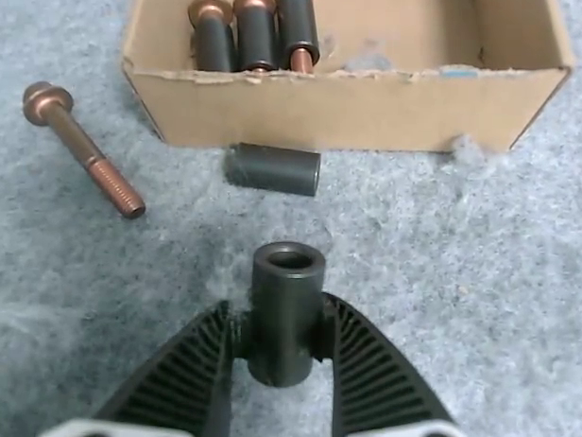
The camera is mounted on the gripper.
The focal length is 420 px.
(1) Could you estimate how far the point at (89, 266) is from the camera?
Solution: 165mm.
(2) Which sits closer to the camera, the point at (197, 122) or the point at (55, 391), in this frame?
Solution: The point at (55, 391).
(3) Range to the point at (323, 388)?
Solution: 144mm.
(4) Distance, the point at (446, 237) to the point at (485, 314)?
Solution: 32mm.
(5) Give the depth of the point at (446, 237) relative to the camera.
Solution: 166mm.
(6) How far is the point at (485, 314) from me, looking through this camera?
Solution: 153mm.
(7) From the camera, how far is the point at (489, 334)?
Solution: 150mm.
